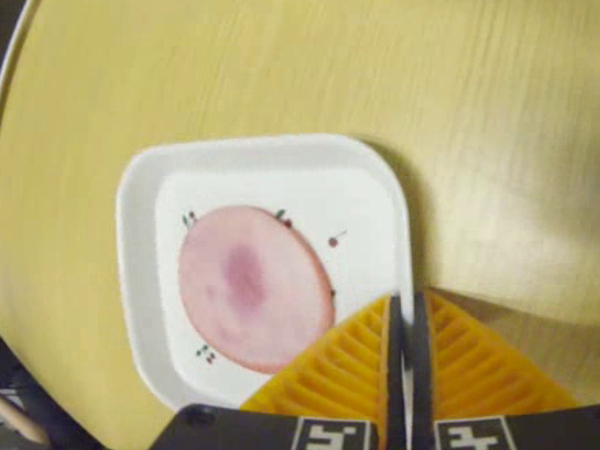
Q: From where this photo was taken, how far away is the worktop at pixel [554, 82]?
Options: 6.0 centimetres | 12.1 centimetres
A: 12.1 centimetres
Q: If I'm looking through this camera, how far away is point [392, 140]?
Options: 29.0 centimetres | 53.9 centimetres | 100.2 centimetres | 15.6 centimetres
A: 15.6 centimetres
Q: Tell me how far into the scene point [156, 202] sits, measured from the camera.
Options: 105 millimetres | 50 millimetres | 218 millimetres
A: 218 millimetres
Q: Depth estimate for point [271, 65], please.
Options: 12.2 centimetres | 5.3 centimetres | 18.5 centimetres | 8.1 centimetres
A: 18.5 centimetres
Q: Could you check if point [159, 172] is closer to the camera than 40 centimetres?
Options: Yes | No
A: Yes
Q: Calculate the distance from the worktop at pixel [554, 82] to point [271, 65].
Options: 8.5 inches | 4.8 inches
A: 4.8 inches
